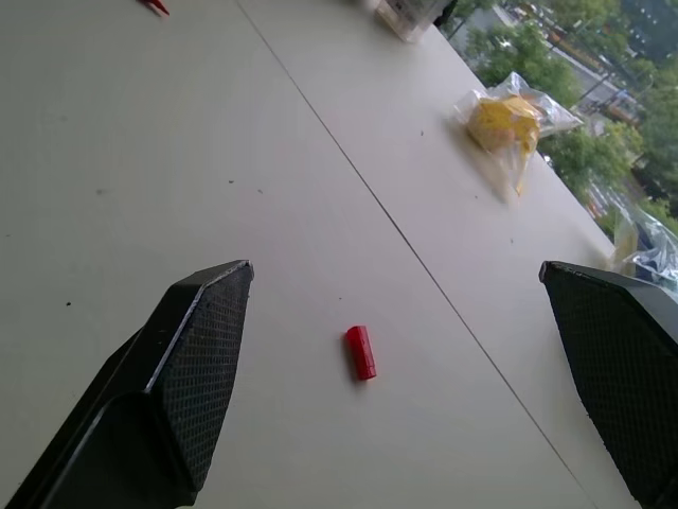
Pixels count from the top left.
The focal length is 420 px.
- The spot at pixel column 162, row 18 and the cap at column 361, row 353: distance in centimetres? No need to be exact. Reply in plain English.
- Roughly 27cm.
- Give the 3D distance separating the spot at pixel column 638, row 243 and the spot at pixel column 522, row 191. (in centimetres) No need to be exact. Reply in plain English.
- ~13cm
- Tell me the distance from the camera to the cap at column 361, row 353. (in centimetres) No need to be exact. Reply in plain English.
- Depth: 22cm.
- Which has the lower depth value, the spot at pixel column 638, row 243 or the spot at pixel column 522, row 191? Reply in plain English.
- The spot at pixel column 638, row 243 is nearer the lens.
